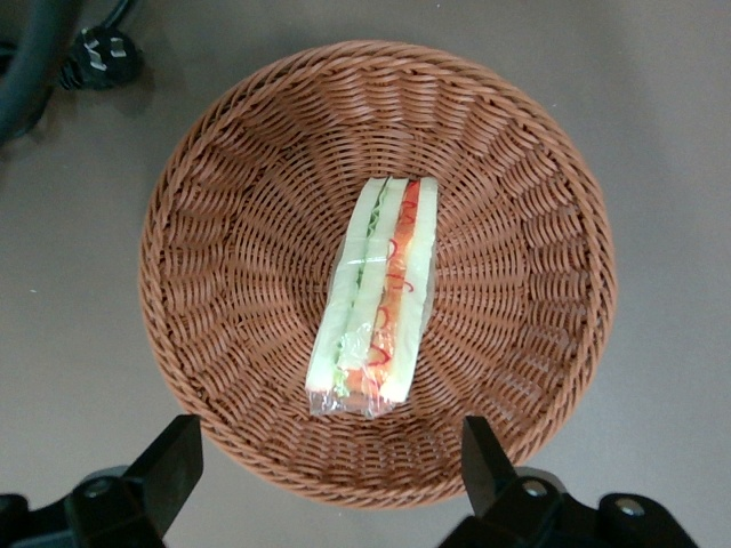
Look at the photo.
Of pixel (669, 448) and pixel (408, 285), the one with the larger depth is pixel (669, 448).
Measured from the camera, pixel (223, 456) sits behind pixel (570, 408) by 3.2 in.
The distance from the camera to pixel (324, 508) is 14.2 in.
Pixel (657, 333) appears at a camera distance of 12.7 in.
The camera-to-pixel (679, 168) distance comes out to 11.9 in.
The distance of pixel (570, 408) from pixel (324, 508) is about 8.3 in.
